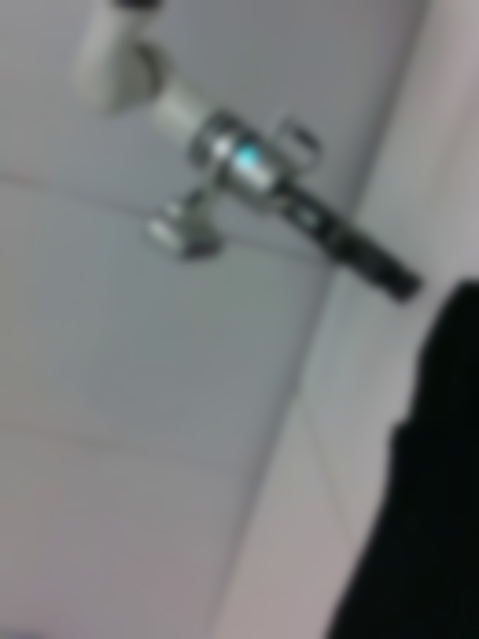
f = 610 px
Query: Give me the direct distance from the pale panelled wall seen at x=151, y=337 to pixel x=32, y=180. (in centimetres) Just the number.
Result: 25.9
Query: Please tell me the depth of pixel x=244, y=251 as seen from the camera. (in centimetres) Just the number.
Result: 84.2
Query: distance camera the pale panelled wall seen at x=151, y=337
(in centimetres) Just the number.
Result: 86.1
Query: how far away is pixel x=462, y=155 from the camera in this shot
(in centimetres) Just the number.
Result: 55.5
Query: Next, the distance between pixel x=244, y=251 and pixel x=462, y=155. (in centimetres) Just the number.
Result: 35.1
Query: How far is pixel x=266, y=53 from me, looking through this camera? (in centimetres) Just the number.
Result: 77.2
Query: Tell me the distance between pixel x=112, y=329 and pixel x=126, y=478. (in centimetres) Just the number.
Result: 23.1
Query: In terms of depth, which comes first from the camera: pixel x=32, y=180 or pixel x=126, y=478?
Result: pixel x=32, y=180
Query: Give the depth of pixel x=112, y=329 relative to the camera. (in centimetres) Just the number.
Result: 85.1
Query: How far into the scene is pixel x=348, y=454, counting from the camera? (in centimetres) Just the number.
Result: 64.6
